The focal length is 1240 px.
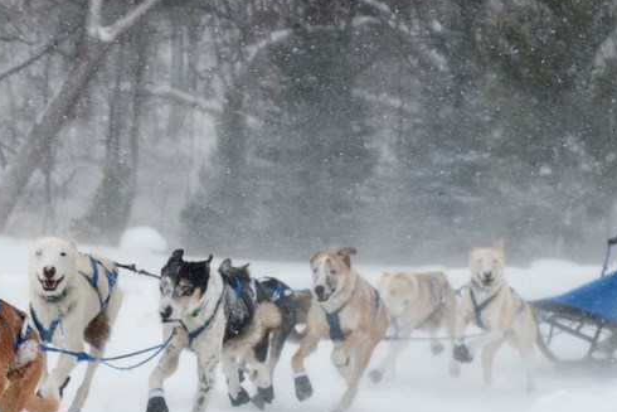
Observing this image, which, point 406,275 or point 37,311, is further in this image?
point 406,275

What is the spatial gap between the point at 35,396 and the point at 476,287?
4.98 metres

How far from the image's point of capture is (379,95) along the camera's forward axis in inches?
986

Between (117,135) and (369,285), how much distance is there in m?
20.2

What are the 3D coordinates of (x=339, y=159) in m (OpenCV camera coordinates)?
(0.57, -0.86, 22.89)

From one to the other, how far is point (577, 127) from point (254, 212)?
597 centimetres

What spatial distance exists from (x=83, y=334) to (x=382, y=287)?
327 centimetres

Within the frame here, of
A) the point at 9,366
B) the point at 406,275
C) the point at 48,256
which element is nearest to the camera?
the point at 9,366

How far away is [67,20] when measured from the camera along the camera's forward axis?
2725 cm

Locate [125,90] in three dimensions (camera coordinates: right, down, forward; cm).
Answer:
(-428, -271, 2874)

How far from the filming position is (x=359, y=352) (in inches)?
347

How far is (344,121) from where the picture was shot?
75.3 ft

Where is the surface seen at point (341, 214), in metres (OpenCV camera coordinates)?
(0.62, 0.16, 23.08)

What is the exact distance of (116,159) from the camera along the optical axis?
28048mm

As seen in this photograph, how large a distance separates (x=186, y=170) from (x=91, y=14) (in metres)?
9.31

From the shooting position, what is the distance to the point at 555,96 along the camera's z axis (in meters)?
21.7

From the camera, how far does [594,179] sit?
70.6 feet

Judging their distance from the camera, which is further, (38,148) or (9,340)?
(38,148)

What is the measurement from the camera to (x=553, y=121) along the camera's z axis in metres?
21.7

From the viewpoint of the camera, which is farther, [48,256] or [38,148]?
[38,148]

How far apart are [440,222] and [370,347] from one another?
14.5m

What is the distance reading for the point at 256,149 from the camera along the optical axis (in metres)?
22.9

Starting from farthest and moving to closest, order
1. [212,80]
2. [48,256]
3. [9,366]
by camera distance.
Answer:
1. [212,80]
2. [48,256]
3. [9,366]
